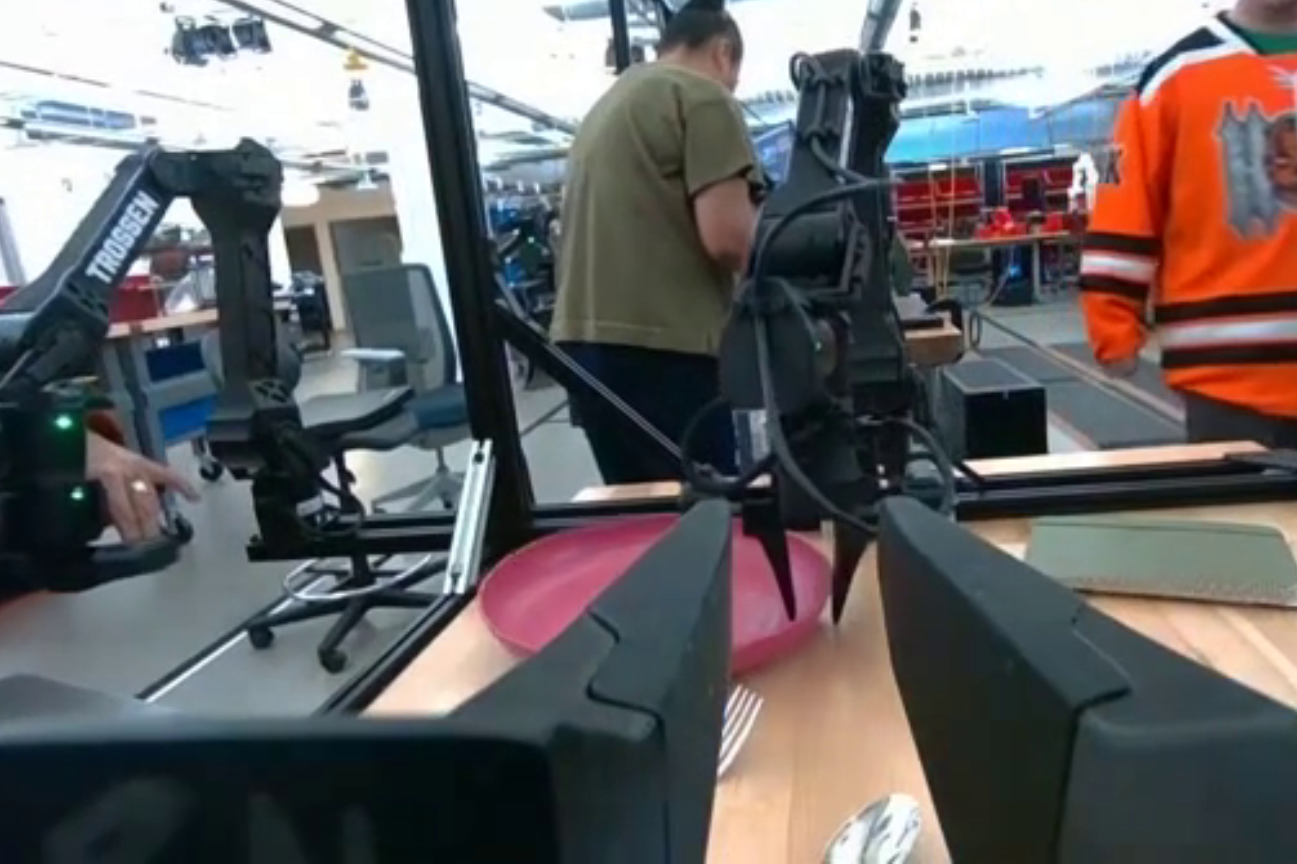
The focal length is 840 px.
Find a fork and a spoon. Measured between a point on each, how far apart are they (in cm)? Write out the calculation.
Fork: pixel (746, 700), depth ≈ 48.7 cm
Spoon: pixel (888, 829), depth ≈ 35.2 cm
Offset across the image ≈ 6.0 cm
Depth offset = 48.7 - 35.2 = 13.5 cm
Total distance = sqrt(offset across the image^2 + depth offset^2) = sqrt(6.0^2 + 13.5^2) = 14.8 cm
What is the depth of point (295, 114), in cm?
481.6
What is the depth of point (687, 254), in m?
1.343
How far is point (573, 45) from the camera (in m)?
4.883
